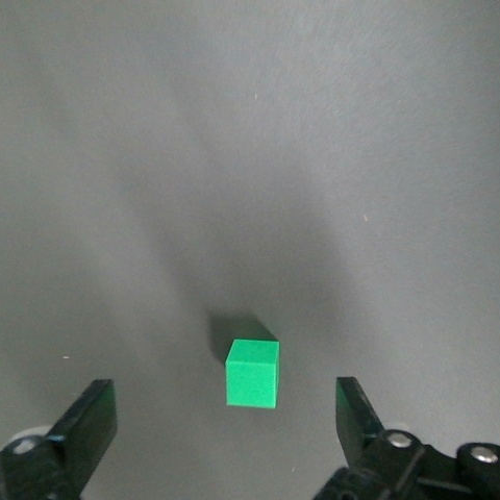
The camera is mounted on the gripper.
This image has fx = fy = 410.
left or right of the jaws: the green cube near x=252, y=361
Looks like right.
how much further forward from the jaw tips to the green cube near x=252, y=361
0.111 m along the approach axis.
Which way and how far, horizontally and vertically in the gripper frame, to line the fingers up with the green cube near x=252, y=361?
Move 0.010 m to the right and 0.021 m down.
